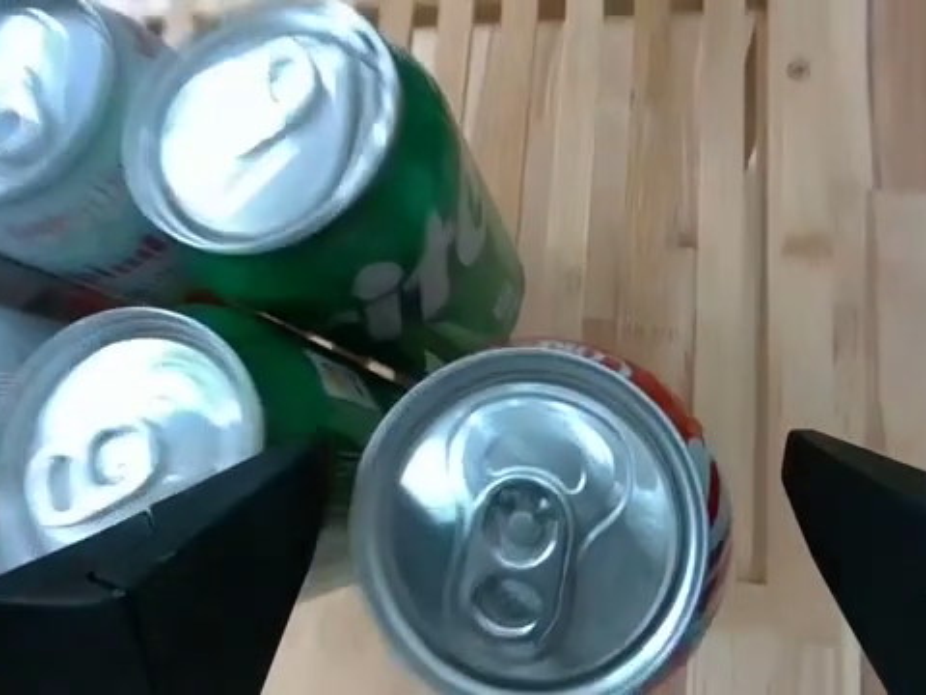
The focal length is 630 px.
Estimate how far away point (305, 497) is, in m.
0.096
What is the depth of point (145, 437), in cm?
10.4
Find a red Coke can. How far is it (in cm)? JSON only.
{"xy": [531, 522], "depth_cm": 9.0}
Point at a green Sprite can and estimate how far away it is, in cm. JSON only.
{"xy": [338, 165], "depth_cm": 10.9}
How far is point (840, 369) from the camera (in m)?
0.204
